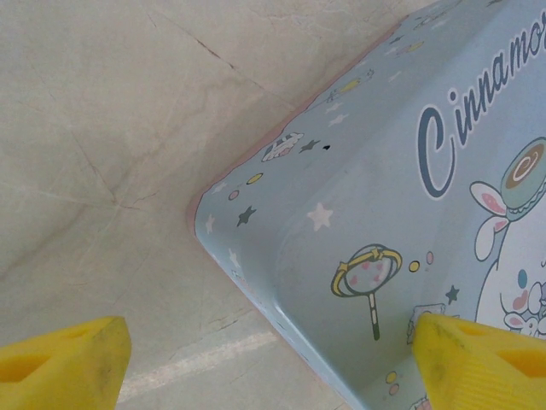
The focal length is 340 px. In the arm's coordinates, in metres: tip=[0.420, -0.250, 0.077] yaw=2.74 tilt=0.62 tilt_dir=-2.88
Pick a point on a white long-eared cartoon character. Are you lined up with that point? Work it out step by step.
White long-eared cartoon character: at (513, 298)
Where the gripper would land if it went straight down: (271, 333)
Error right in the picture: about 0.083 m
Error up in the picture: about 0.001 m
Picture right, in the arm's axes = (cos(yaw), sin(yaw)) = (cos(2.74), sin(2.74)) = (-0.920, 0.391)
Picture up, in the arm's axes = (-sin(yaw), cos(yaw)) = (-0.391, -0.920)
Move = error right * picture right + error up * picture up = 0.083 * (-0.920, 0.391) + 0.001 * (-0.391, -0.920) = (-0.077, 0.032) m
Target = tip + move = (0.420, -0.250) + (-0.077, 0.032) = (0.343, -0.218) m
Length of the move = sqrt((-0.077)^2 + 0.032^2) = 0.083 m
Lined up (within 0.02 m)? 0.083 >= 0.02, so no
